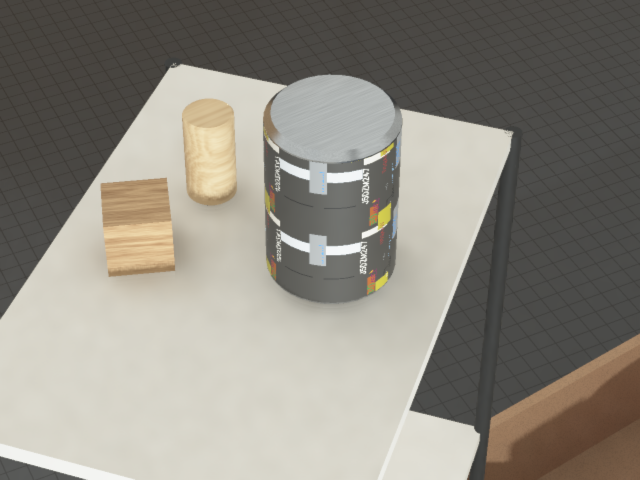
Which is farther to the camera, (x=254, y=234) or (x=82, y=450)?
(x=254, y=234)

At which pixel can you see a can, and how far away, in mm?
(331,187), 856 mm

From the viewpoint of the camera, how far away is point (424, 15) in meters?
2.134

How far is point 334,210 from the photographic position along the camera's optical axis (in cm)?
86.7

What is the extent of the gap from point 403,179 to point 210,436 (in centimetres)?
23.2

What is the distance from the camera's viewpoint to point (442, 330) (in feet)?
5.603

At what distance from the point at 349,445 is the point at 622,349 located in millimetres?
730

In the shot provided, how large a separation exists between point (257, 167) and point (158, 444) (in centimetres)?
22.7

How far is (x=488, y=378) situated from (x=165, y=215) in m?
0.352

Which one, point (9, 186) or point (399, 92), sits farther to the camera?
point (399, 92)

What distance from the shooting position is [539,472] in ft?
5.090

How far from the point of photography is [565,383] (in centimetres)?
149.0

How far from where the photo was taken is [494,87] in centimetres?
201.9

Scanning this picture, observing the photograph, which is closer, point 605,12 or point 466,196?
point 466,196

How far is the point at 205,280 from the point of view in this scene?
36.71 inches

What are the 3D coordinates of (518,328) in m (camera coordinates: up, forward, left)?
(-0.092, 1.710, -0.207)

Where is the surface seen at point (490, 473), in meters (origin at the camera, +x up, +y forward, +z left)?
(-0.212, 1.494, -0.155)

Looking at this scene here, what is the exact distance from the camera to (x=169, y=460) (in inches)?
32.84
